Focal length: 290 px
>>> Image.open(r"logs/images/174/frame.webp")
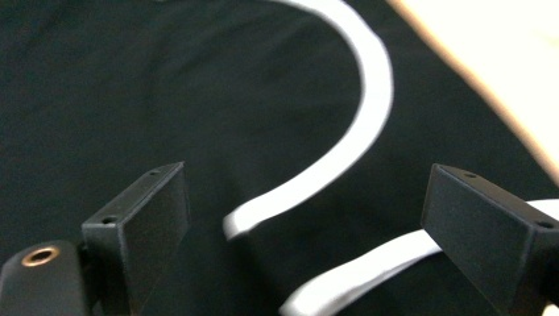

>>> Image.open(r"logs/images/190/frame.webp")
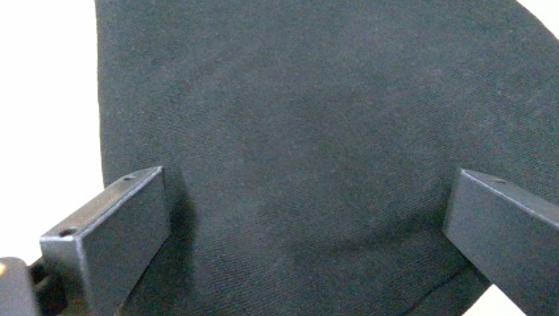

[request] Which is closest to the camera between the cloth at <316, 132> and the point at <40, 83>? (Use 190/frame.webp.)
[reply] The cloth at <316, 132> sits closer.
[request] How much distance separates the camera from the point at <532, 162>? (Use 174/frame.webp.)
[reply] That's 152 mm.
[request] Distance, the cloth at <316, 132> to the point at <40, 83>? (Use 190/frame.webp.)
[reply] approx 148 mm
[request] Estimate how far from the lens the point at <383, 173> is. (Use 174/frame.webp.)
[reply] 146 mm from the camera.
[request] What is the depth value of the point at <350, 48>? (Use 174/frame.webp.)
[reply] It's about 191 mm away.
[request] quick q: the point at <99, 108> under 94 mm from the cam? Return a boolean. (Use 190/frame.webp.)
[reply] False
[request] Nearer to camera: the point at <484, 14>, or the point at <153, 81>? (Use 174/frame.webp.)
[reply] The point at <153, 81>, by the look of it.
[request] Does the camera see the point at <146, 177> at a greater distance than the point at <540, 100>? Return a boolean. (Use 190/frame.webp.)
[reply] False
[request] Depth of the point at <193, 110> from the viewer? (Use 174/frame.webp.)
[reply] Its depth is about 165 mm.
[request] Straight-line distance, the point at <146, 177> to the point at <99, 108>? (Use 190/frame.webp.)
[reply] Best guess: 64 mm.
